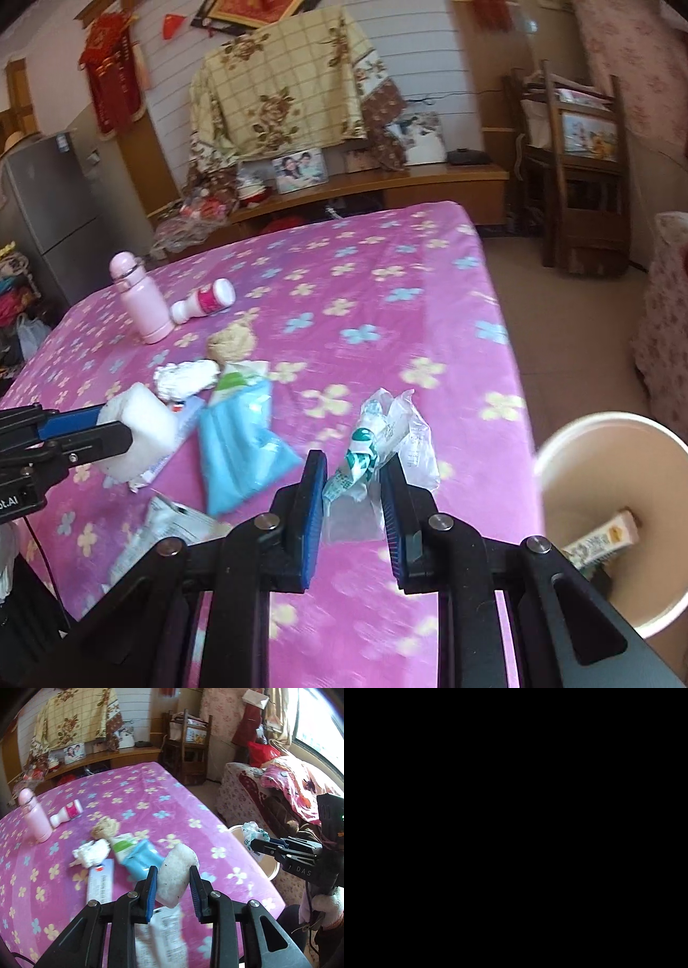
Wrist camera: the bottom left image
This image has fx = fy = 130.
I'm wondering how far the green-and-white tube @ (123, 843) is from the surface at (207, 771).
1.609 meters.
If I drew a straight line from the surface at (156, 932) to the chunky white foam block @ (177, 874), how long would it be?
0.107 meters.
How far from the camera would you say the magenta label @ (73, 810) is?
0.302 meters.
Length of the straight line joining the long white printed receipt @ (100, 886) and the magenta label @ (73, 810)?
0.253 meters.
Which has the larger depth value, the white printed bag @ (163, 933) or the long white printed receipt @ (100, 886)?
The long white printed receipt.
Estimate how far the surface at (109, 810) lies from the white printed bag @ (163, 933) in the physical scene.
0.353 meters.
